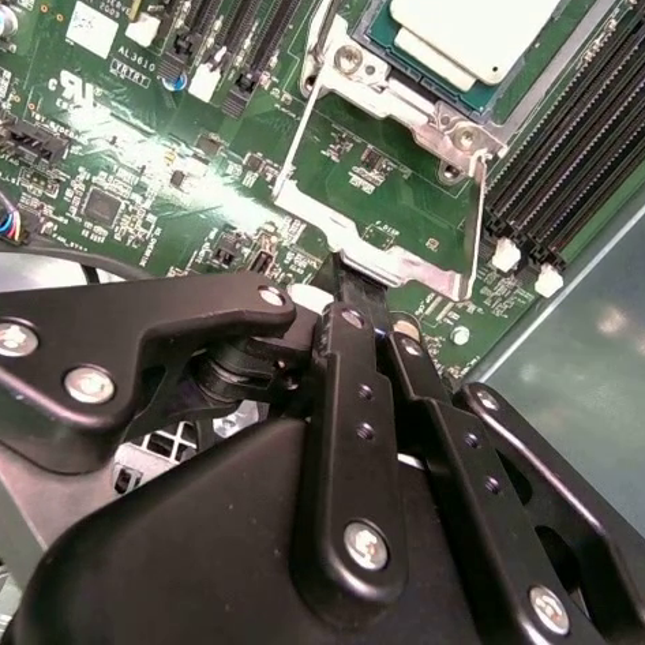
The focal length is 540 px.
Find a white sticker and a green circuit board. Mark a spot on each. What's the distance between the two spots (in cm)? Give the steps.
White sticker: pixel (90, 27), depth ≈ 16.4 cm
Green circuit board: pixel (161, 175), depth ≈ 18.8 cm
Difference across the image ≈ 4.2 cm
Depth difference = 18.8 − 16.4 = 2.4 cm
Straight-line distance = √(difference across the image² + depth difference²) = √(4.2² + 2.4²) = 4.8 cm
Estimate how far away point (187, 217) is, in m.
0.196
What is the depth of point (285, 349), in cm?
11.7
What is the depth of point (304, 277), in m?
0.209
